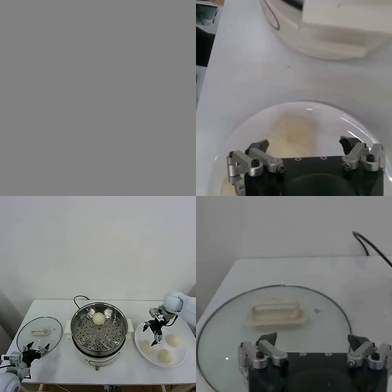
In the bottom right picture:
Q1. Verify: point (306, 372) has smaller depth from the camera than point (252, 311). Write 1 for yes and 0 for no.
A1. 1

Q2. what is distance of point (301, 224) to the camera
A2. 52.2cm

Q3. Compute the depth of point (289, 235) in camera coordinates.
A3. 54.0cm

